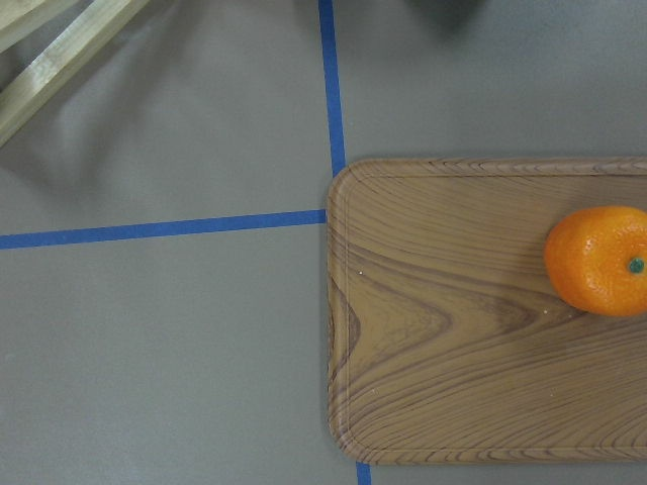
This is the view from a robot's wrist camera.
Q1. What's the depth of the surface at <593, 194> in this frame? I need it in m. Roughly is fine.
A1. Approximately 0.33 meters.

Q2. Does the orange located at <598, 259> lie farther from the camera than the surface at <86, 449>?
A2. No.

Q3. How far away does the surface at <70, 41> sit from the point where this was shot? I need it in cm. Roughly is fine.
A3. Depth: 33 centimeters.

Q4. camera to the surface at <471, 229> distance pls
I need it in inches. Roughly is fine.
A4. 13 inches from the camera.

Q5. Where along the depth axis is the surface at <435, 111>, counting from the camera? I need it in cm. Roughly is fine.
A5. About 35 centimeters from the camera.

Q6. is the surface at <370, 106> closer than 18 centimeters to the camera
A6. No.

